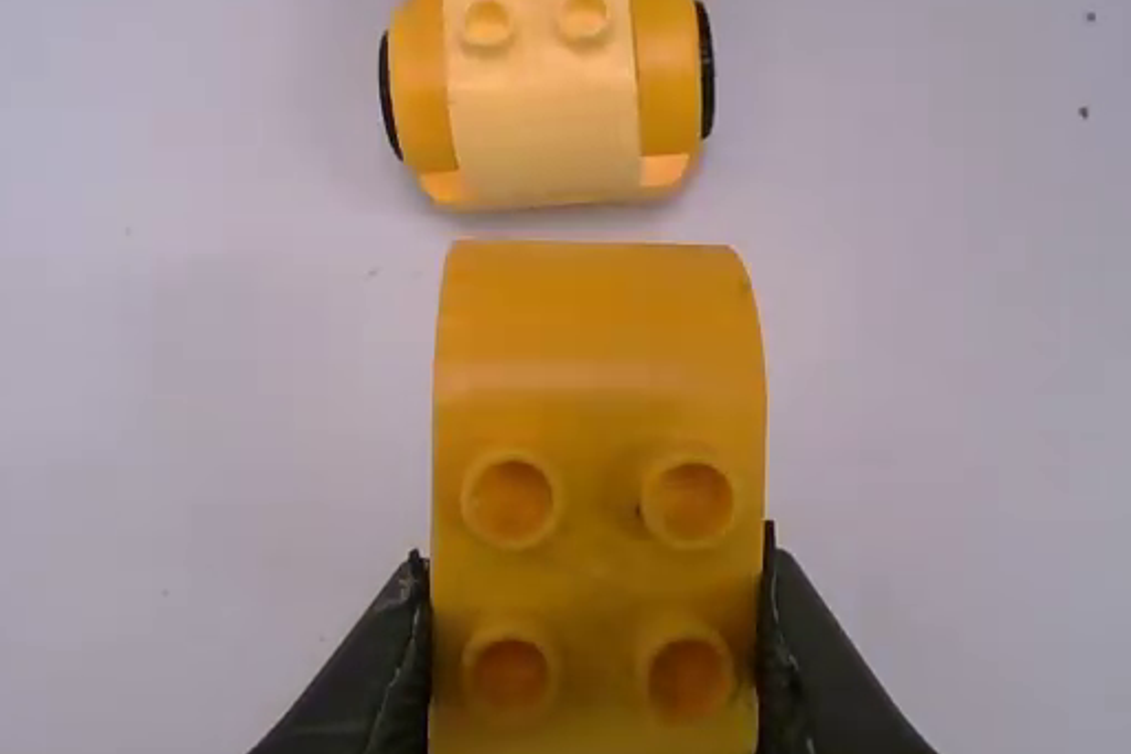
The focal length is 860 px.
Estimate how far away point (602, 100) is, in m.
0.143
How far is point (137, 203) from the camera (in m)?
0.184
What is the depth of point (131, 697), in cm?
17.0
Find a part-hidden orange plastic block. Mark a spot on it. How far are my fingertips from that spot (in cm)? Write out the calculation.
Where the fingertips would meet: pixel (563, 609), depth ≈ 9.5 cm
Part-hidden orange plastic block: pixel (600, 371), depth ≈ 8.2 cm
Ahead = object depth − fingertip depth = 8.2 − 9.5 = -1.3 cm
Right of the fingertips ≈ 0.3 cm
Down from the fingertips ≈ -2.7 cm
Straight-line distance = √(ahead² + right² + down²) = √((-1.3)² + 0.3² + (-2.7)²) = 3.0 cm
